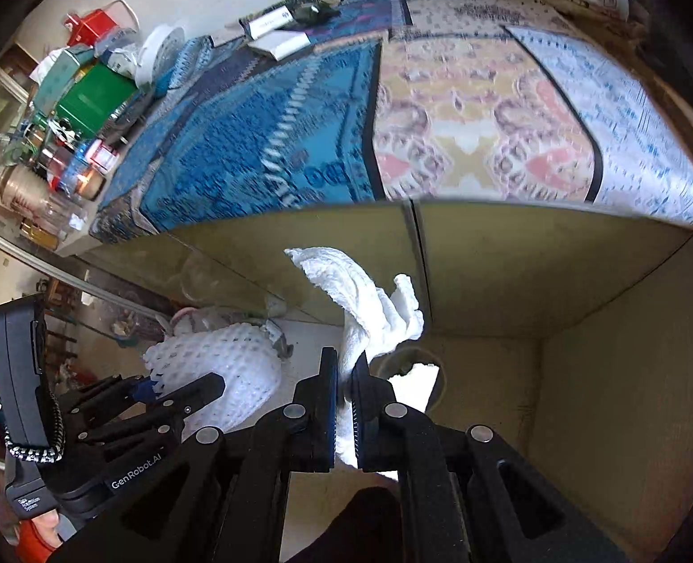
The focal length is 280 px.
Tell me which of the spot at pixel (221, 76) and the spot at pixel (247, 178) sits nearer to the lens. Format: JSON
=> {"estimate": "spot at pixel (247, 178)"}
Tell me the distance from the camera to the spot at pixel (231, 75). I need it in millimeters. No need to be exact. Format: JSON
=> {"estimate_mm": 290}
closest to cam between the spot at pixel (436, 195) and the spot at pixel (204, 158)? Format: JSON
=> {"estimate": "spot at pixel (436, 195)"}
distance camera the spot at pixel (198, 189)
I need it in millimeters. No need to be exact. Format: JSON
=> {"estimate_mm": 191}
